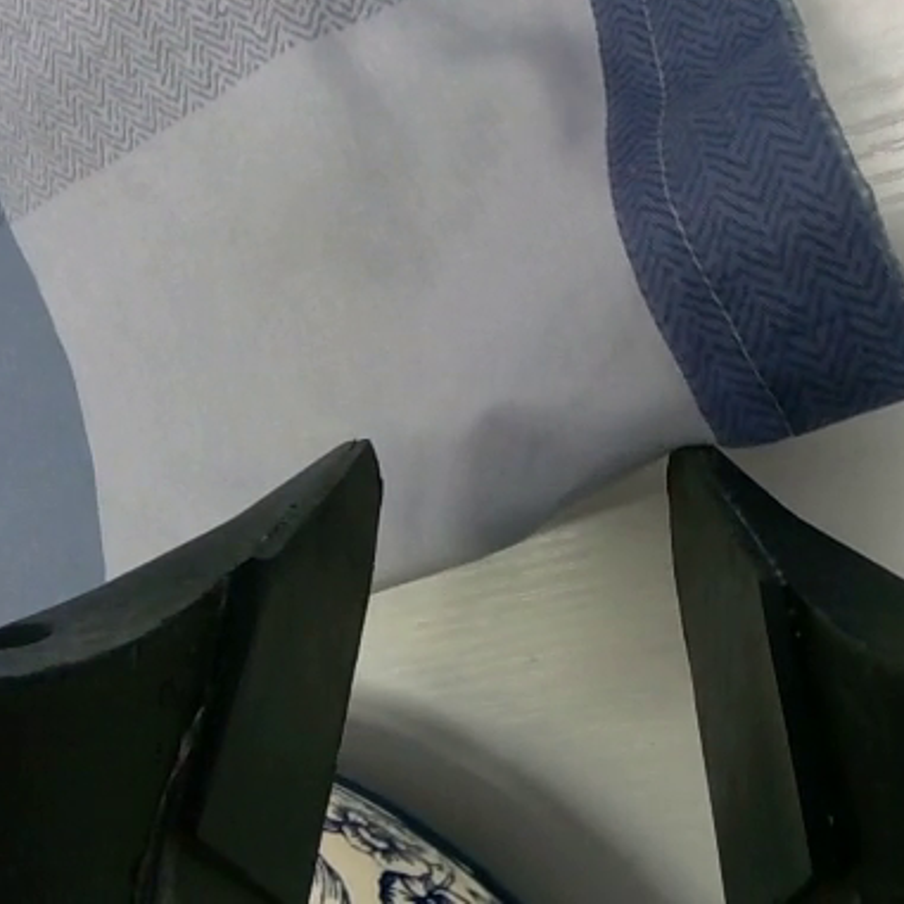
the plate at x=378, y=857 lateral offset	left 31 mm
